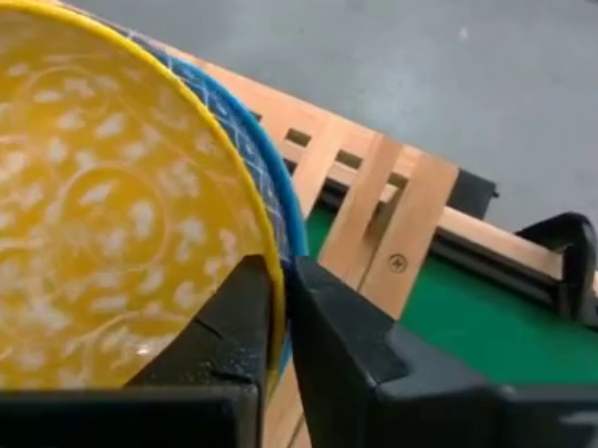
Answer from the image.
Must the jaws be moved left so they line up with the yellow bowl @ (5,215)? yep
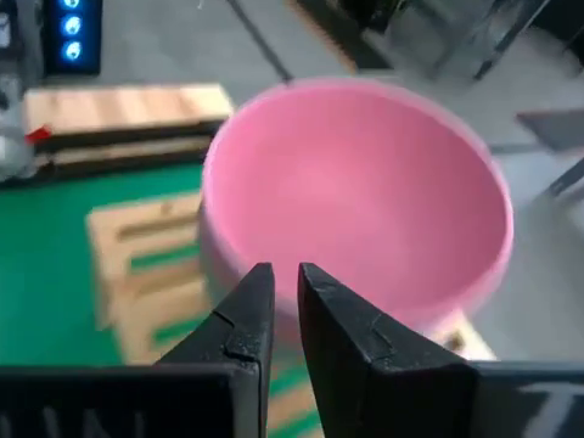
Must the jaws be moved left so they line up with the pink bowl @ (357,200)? nope
